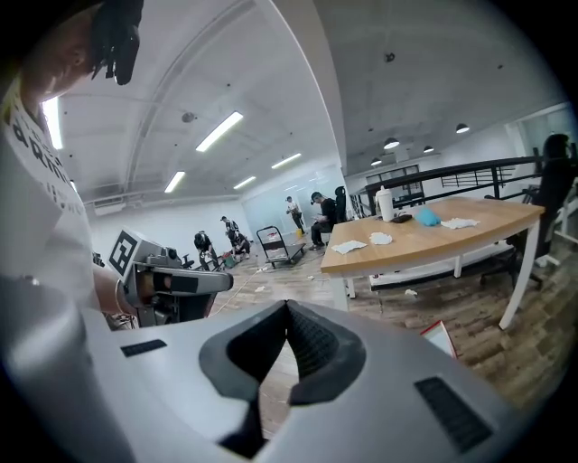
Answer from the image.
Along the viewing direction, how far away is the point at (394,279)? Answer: 1.11m.
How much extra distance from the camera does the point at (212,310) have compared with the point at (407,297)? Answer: 0.77m.
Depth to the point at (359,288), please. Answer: 1.31m.
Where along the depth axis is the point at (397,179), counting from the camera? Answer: 0.96m.
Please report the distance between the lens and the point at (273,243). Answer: 2.58m.
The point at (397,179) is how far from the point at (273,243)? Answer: 2.14m.
